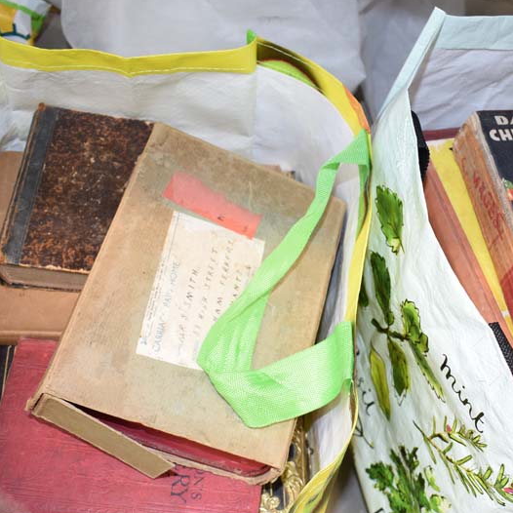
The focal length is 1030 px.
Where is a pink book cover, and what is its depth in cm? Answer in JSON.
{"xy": [95, 475], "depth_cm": 80.1}
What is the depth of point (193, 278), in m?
0.800
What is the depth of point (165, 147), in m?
0.832
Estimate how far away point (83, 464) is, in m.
0.802
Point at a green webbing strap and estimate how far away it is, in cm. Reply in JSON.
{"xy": [247, 315], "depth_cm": 78.0}
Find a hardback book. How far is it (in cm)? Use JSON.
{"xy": [179, 302], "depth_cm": 78.8}
